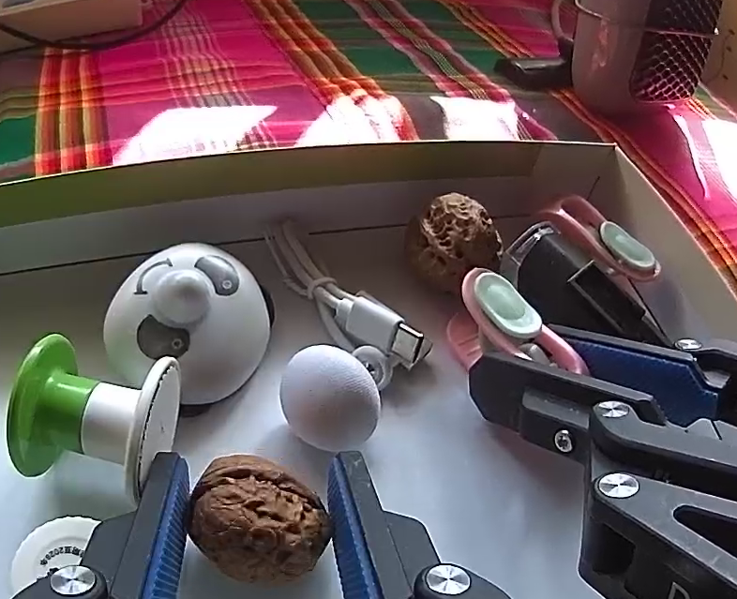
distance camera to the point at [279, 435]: 0.139m
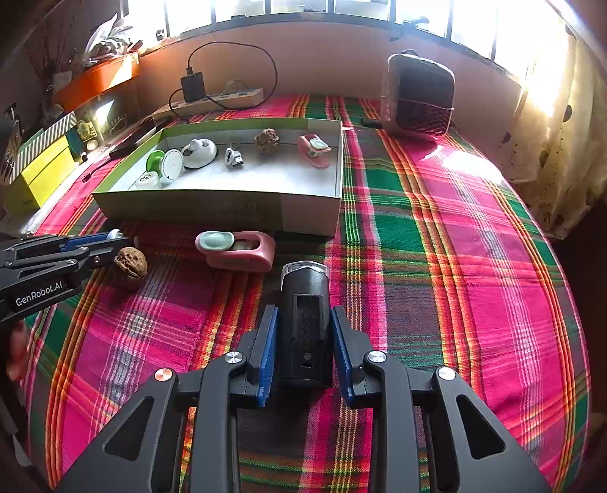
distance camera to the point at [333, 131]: 0.233m
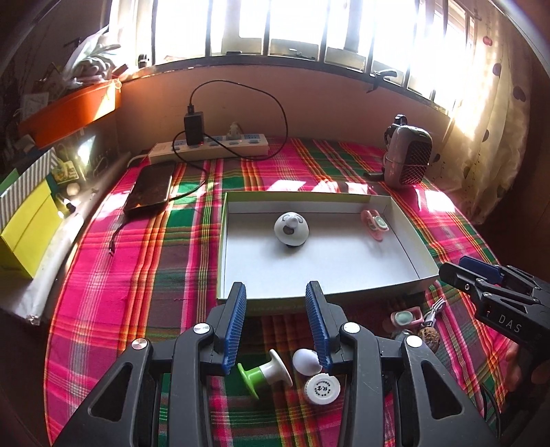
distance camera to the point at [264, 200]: 0.267m
